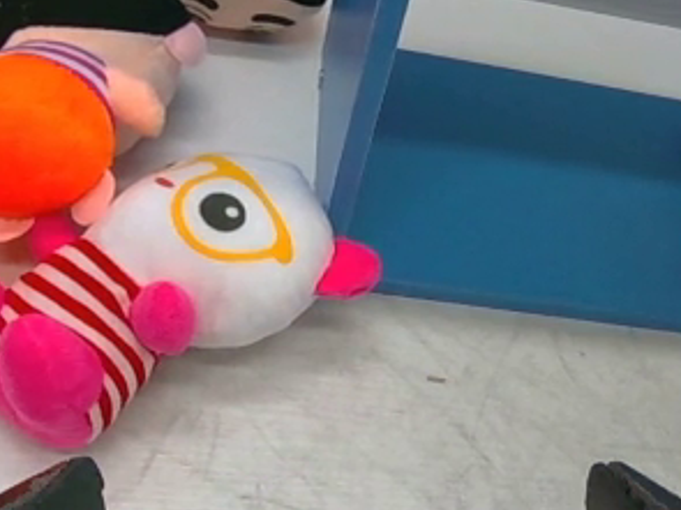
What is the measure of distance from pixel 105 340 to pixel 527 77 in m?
0.373

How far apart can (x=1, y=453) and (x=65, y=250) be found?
3.86 inches

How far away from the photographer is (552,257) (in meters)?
0.533

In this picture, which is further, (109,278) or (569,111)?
(569,111)

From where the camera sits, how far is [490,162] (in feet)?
1.884

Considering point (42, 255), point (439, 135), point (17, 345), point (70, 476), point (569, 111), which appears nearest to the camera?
point (70, 476)

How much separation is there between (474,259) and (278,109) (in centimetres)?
16.2

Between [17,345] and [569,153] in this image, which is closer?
[17,345]

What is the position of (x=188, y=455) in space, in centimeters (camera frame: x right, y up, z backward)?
(-7.2, -9.5, -42.6)

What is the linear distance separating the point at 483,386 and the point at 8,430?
0.239 m

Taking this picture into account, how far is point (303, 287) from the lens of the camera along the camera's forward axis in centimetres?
41.8

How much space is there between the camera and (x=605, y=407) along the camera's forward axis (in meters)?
0.486

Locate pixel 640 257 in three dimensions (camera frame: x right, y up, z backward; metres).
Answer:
(0.182, -0.002, -0.546)

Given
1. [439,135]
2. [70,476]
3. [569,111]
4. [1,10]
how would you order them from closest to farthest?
[70,476] → [1,10] → [439,135] → [569,111]

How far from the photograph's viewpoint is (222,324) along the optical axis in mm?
408

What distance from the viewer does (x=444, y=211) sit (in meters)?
0.540

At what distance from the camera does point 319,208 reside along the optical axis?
446 millimetres

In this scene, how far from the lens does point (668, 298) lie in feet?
1.740

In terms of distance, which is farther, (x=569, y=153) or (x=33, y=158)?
(x=569, y=153)

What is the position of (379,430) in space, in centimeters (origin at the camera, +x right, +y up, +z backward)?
(2.0, -8.9, -45.3)

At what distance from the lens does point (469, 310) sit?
51.3 centimetres

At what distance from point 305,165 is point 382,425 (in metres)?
0.180

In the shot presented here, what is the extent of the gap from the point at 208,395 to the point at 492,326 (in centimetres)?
16.5
